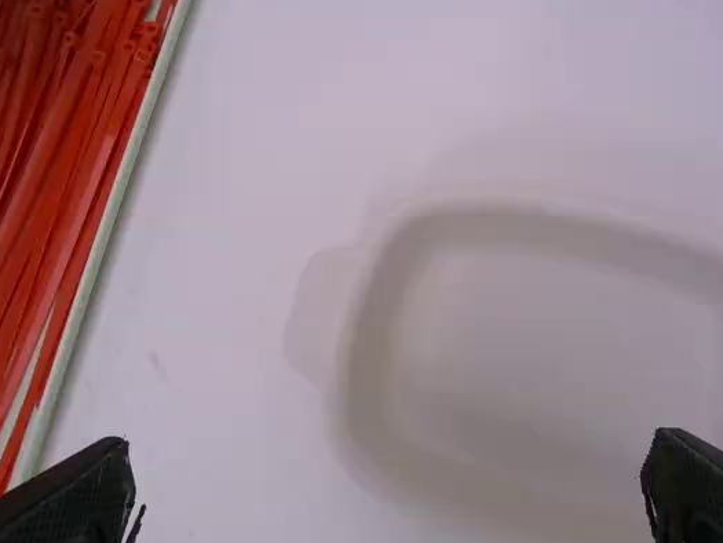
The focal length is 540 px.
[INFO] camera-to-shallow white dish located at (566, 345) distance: 9.9 in
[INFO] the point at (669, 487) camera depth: 3.4 in
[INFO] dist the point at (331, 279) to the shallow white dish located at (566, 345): 4.8 in
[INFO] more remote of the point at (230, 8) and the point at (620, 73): the point at (230, 8)
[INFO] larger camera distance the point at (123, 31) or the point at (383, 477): the point at (123, 31)
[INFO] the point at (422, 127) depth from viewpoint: 11.4 in
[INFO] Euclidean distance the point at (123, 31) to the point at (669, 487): 14.1 in
